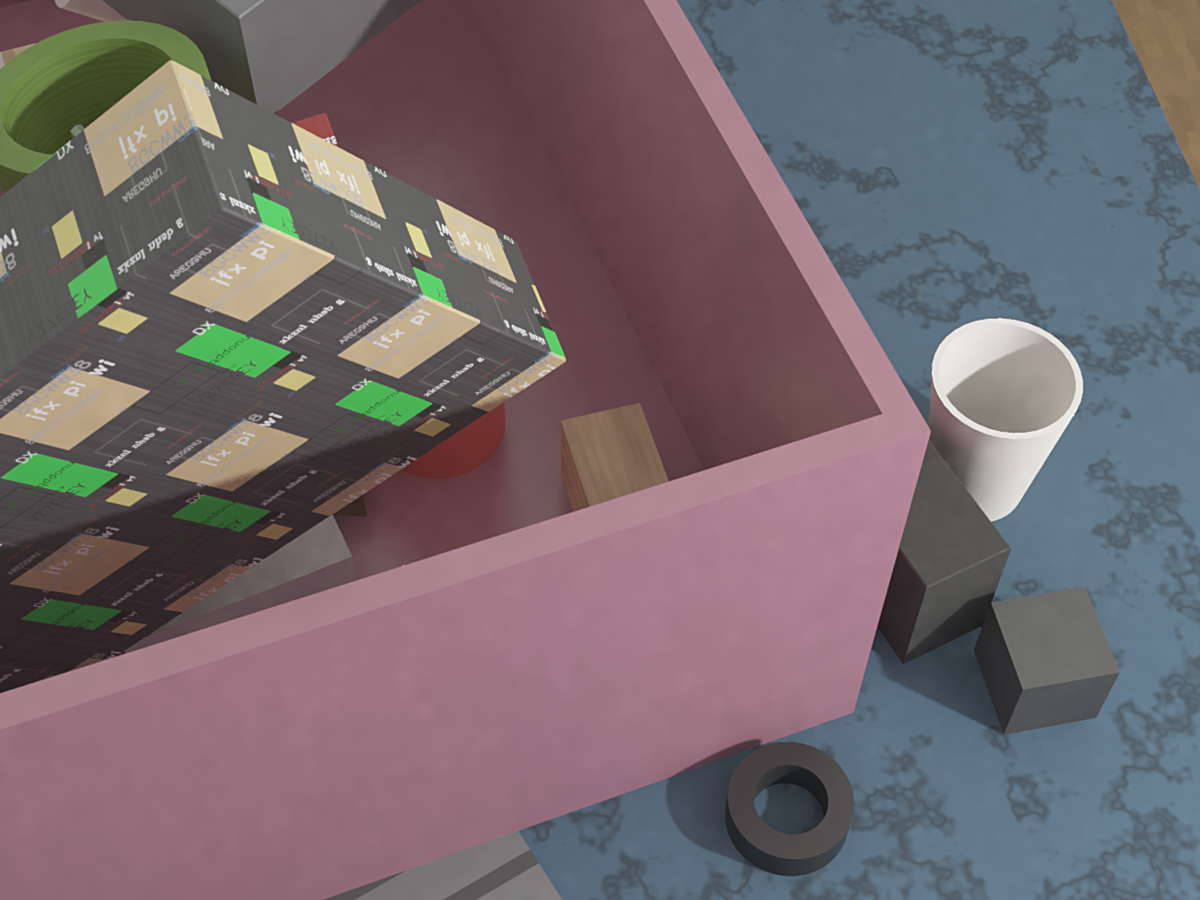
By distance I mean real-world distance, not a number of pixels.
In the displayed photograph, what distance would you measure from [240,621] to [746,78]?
1.859 ft

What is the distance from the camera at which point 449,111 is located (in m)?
1.045

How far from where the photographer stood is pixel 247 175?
0.583 m

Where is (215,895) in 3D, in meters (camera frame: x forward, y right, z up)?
(0.744, -0.153, -0.178)

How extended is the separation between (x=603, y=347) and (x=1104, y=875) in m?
0.353

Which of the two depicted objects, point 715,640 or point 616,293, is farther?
point 616,293

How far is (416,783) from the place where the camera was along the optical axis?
731 millimetres

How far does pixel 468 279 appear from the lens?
0.688m

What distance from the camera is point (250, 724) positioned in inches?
25.39

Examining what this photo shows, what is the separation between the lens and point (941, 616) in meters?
0.830

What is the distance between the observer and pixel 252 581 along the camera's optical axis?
0.846 meters

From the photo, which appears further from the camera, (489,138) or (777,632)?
(489,138)

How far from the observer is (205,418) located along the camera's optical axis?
66.4 cm

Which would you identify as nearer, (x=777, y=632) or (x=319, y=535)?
(x=777, y=632)

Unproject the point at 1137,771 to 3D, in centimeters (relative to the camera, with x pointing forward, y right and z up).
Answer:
(82.5, 23.8, -14.2)

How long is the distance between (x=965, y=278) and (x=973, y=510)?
205 mm

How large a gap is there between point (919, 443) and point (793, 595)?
0.092 m
